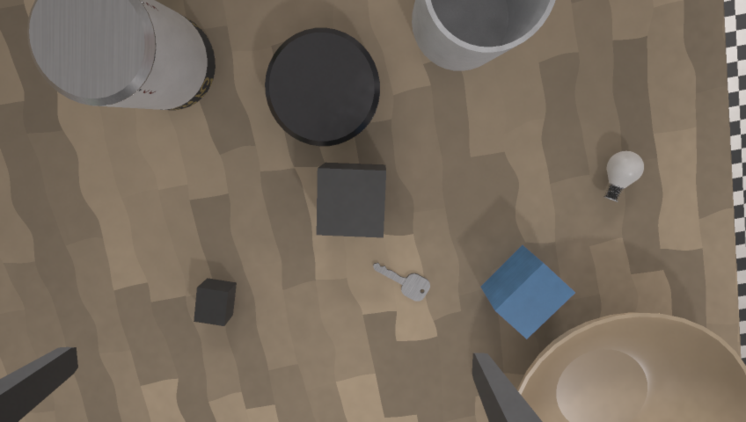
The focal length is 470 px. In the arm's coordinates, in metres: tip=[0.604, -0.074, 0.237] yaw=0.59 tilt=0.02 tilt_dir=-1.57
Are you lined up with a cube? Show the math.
Cube: at (351, 200)
Where the gripper would land: (349, 191)
Gap right in the picture ~ 0.001 m
Gap up in the picture ~ -0.006 m
Picture right, in the arm's axes = (cos(yaw), sin(yaw)) = (cos(0.59), sin(0.59)) = (0.831, 0.556)
Picture up, in the arm's axes = (-sin(yaw), cos(yaw)) = (-0.556, 0.831)
Move = gap right * picture right + gap up * picture up = 0.001 * (0.831, 0.556) + (-0.006) * (-0.556, 0.831) = (0.004, -0.004) m
Target = tip + move = (0.604, -0.074) + (0.004, -0.004) = (0.608, -0.078) m
Distance to move = sqrt(0.004**2 + (-0.004)**2) = 0.006 m
Lined up (within 0.02 m)? 0.006 < 0.02, so yes
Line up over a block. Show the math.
Block: at (215, 301)
Where the gripper would land: (349, 191)
Gap right in the picture ~ -0.113 m
Gap up in the picture ~ -0.097 m
Picture right, in the arm's axes = (cos(yaw), sin(yaw)) = (cos(0.59), sin(0.59)) = (0.831, 0.556)
Picture up, in the arm's axes = (-sin(yaw), cos(yaw)) = (-0.556, 0.831)
Move = gap right * picture right + gap up * picture up = -0.113 * (0.831, 0.556) + (-0.097) * (-0.556, 0.831) = (-0.040, -0.143) m
Target = tip + move = (0.604, -0.074) + (-0.040, -0.143) = (0.564, -0.217) m
Distance to move = sqrt((-0.040)**2 + (-0.143)**2) = 0.148 m
Lined up to begin with (within 0.02 m)? 0.148 >= 0.02, so no
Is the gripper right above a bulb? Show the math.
Bulb: at (623, 172)
Where the gripper would land: (349, 191)
Gap right in the picture ~ 0.209 m
Gap up in the picture ~ 0.013 m
Picture right, in the arm's axes = (cos(yaw), sin(yaw)) = (cos(0.59), sin(0.59)) = (0.831, 0.556)
Picture up, in the arm's axes = (-sin(yaw), cos(yaw)) = (-0.556, 0.831)
Move = gap right * picture right + gap up * picture up = 0.209 * (0.831, 0.556) + 0.013 * (-0.556, 0.831) = (0.166, 0.127) m
Target = tip + move = (0.604, -0.074) + (0.166, 0.127) = (0.770, 0.053) m
Distance to move = sqrt(0.166**2 + 0.127**2) = 0.209 m
Lined up (within 0.02 m)? 0.209 >= 0.02, so no
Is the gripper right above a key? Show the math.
Key: at (407, 283)
Where the gripper would land: (349, 191)
Gap right in the picture ~ 0.046 m
Gap up in the picture ~ -0.085 m
Picture right, in the arm's axes = (cos(yaw), sin(yaw)) = (cos(0.59), sin(0.59)) = (0.831, 0.556)
Picture up, in the arm's axes = (-sin(yaw), cos(yaw)) = (-0.556, 0.831)
Move = gap right * picture right + gap up * picture up = 0.046 * (0.831, 0.556) + (-0.085) * (-0.556, 0.831) = (0.085, -0.045) m
Target = tip + move = (0.604, -0.074) + (0.085, -0.045) = (0.689, -0.119) m
Distance to move = sqrt(0.085**2 + (-0.045)**2) = 0.096 m
Lined up (within 0.02 m)? 0.096 >= 0.02, so no
